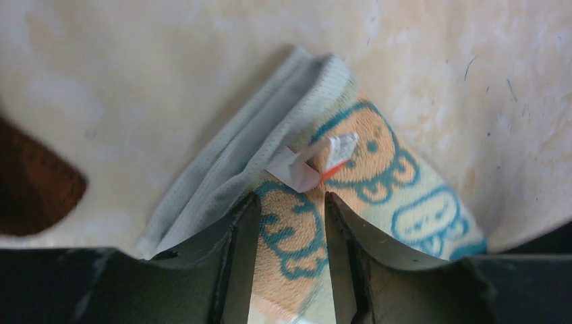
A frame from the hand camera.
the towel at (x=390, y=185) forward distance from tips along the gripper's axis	0.022 m
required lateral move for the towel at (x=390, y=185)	Right
